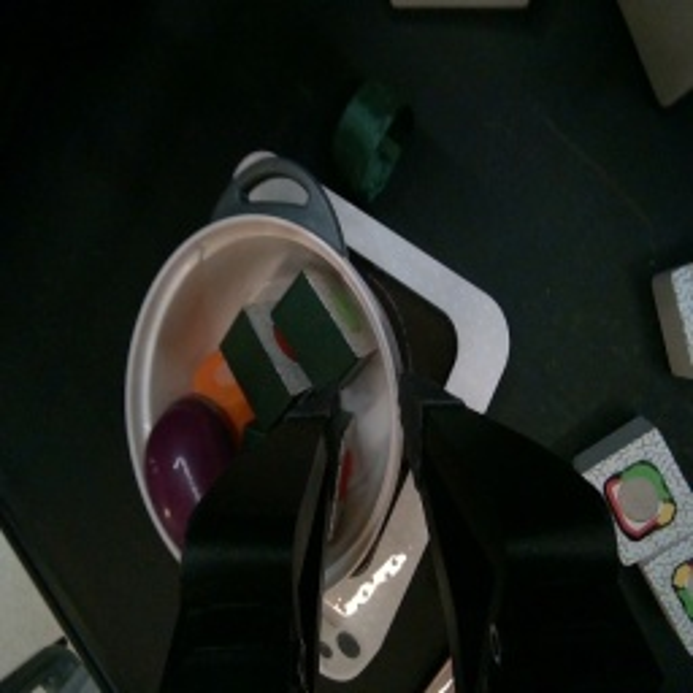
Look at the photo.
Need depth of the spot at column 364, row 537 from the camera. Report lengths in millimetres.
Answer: I'd say 158 mm.
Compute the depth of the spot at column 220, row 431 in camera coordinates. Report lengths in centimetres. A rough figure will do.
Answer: 17 cm from the camera.
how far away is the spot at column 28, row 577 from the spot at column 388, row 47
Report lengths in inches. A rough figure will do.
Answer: That's roughly 15 in.
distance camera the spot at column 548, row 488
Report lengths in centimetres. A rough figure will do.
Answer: Close to 8 cm.
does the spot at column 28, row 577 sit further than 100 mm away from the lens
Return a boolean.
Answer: true
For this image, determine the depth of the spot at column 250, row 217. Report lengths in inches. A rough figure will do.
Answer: The spot at column 250, row 217 sits about 6 in away.
